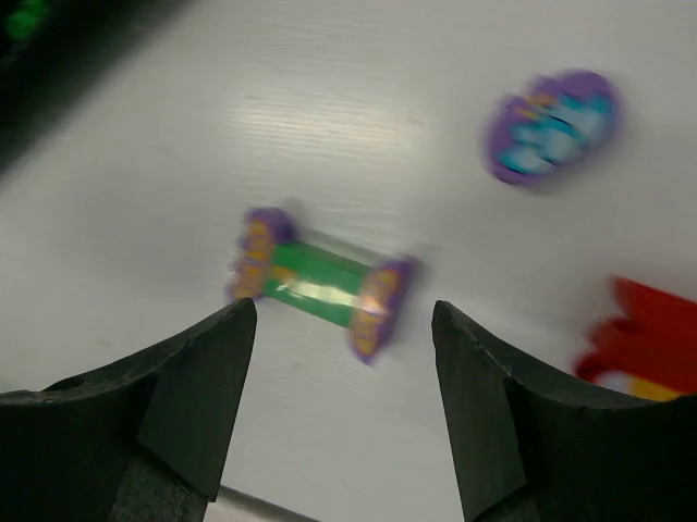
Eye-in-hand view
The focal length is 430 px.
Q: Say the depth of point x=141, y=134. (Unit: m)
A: Maybe 0.304 meters.
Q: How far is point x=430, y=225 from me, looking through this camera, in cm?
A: The camera is 25.4 centimeters from point x=430, y=225.
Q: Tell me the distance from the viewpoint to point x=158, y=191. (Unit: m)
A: Somewhere near 0.306 meters.
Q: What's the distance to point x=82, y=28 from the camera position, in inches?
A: Point x=82, y=28 sits about 10.5 inches away.
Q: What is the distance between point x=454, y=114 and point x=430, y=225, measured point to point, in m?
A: I get 0.065 meters.
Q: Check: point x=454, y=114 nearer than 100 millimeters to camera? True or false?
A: False
